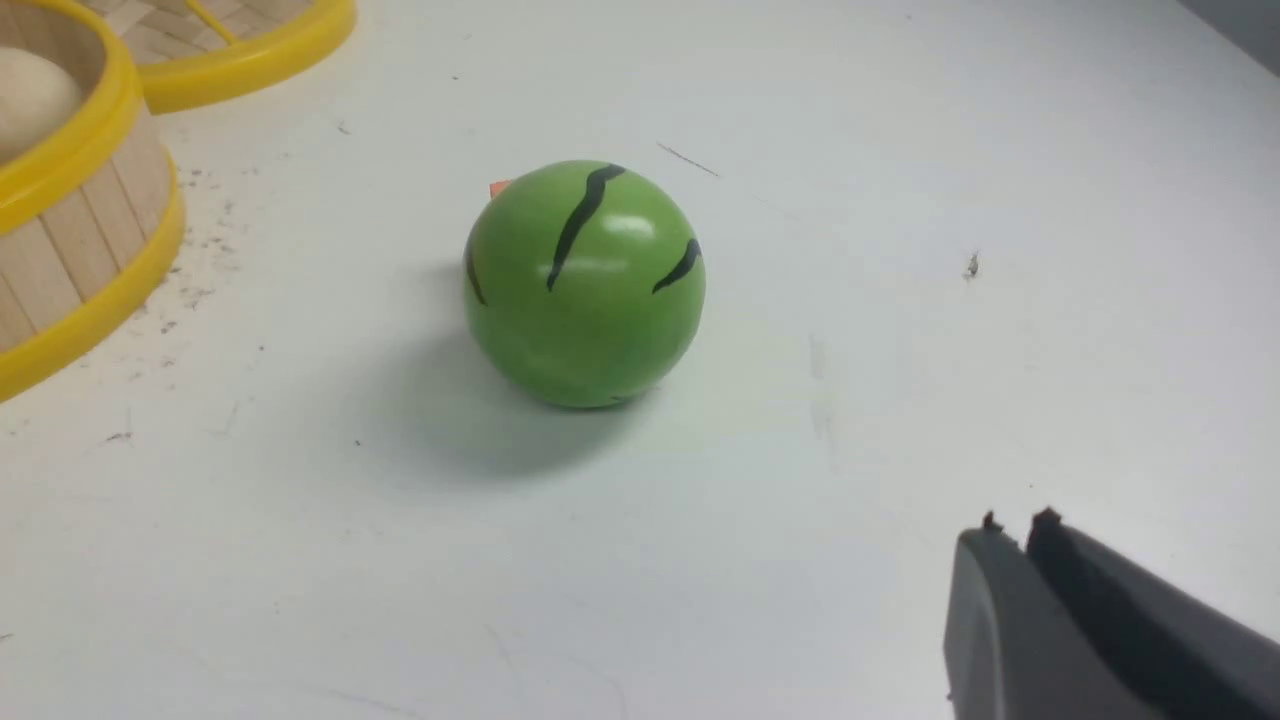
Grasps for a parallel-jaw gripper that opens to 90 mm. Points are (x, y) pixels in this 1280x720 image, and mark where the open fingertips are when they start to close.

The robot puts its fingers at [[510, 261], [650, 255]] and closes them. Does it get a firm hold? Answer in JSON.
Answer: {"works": false, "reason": "too_narrow"}

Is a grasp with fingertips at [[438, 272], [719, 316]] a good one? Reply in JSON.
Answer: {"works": true}

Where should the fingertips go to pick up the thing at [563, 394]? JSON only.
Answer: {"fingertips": [[439, 294], [722, 273]]}

